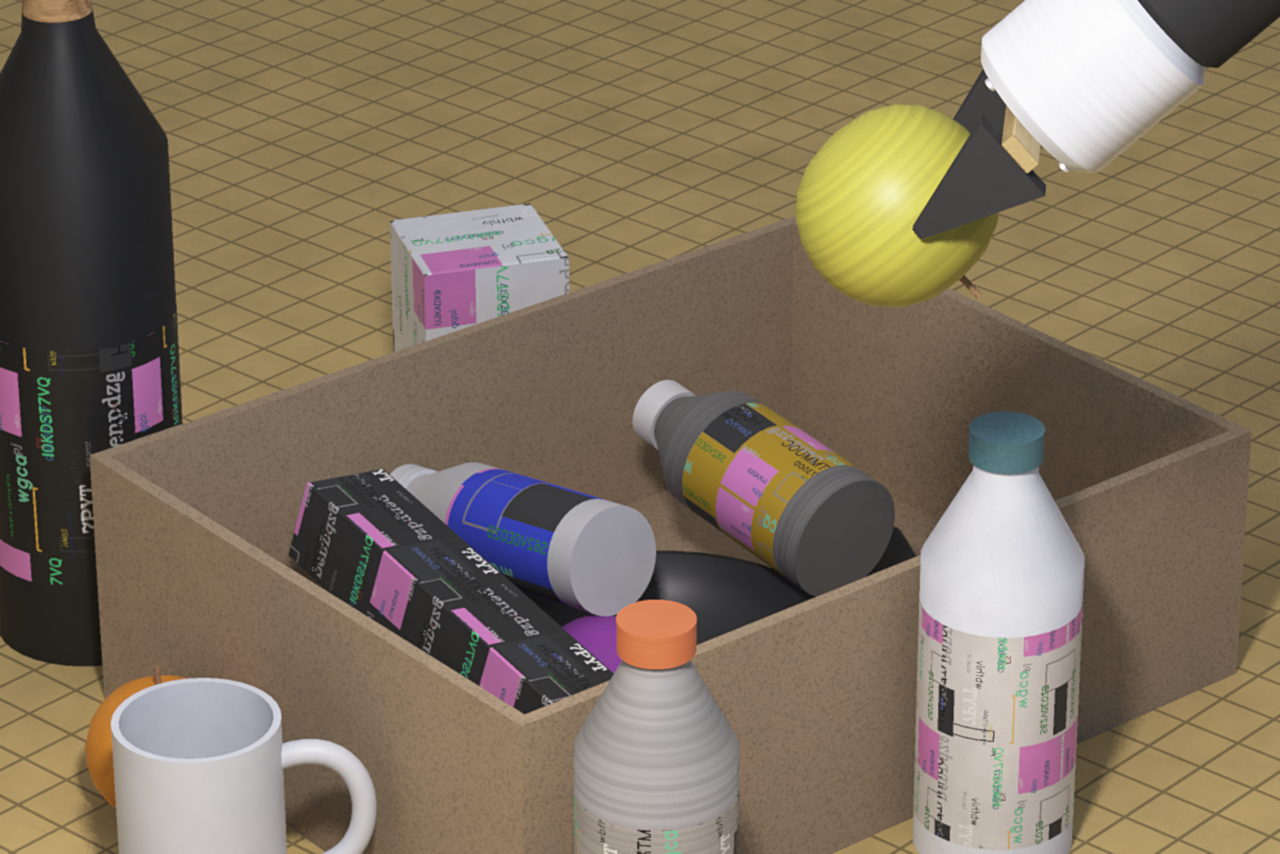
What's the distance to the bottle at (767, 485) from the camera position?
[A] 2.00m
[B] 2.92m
A
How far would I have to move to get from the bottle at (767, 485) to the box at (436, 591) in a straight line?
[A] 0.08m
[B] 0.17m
B
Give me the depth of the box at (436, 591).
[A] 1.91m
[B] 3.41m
A
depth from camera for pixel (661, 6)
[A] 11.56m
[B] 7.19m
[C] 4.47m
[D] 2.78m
D
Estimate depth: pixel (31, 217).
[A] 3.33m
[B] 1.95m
B
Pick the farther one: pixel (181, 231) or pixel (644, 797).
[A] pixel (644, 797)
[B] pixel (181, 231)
B
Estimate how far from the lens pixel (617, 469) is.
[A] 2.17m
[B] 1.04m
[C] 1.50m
A
